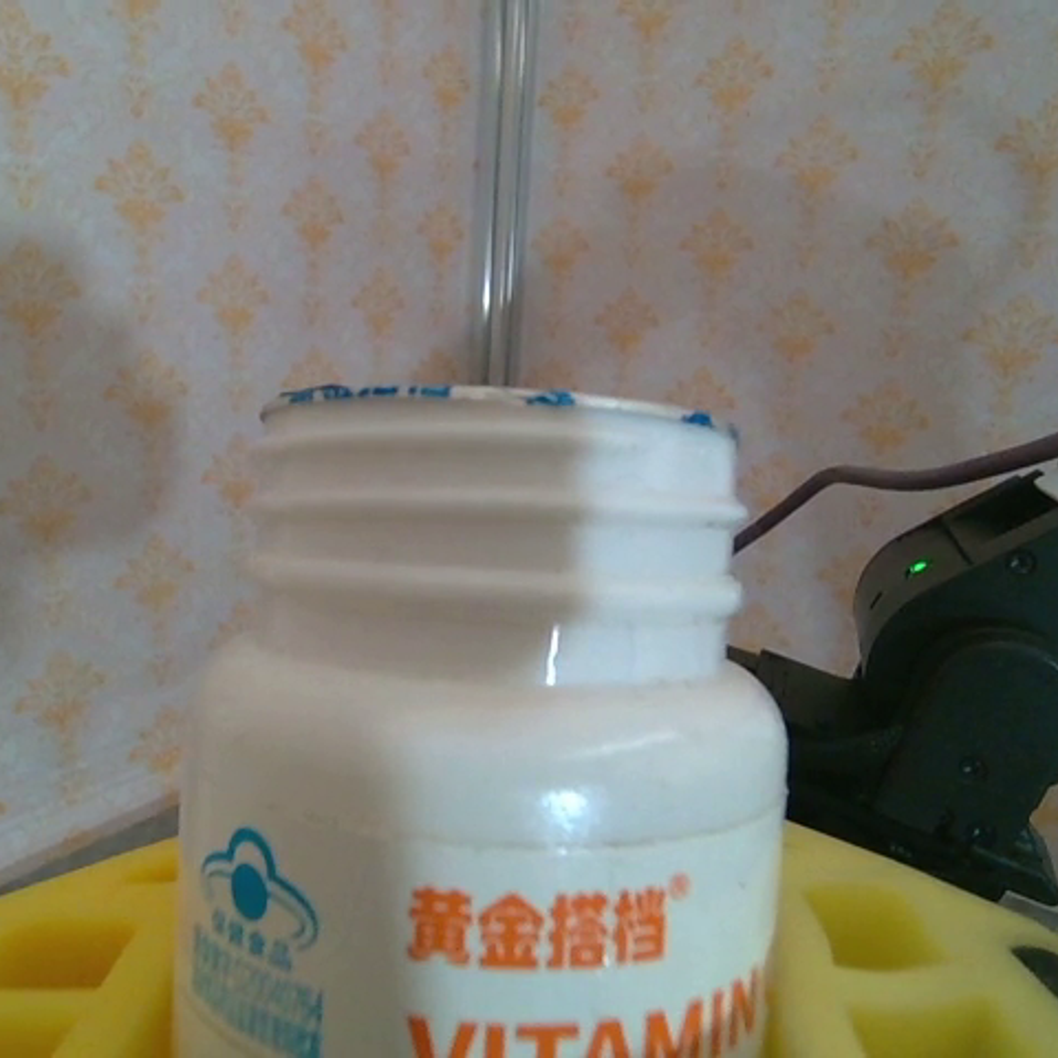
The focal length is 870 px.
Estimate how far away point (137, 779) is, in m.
0.604
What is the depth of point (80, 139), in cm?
49.5
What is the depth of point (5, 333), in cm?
48.3
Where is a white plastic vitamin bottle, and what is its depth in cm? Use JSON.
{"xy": [481, 810], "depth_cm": 5.2}
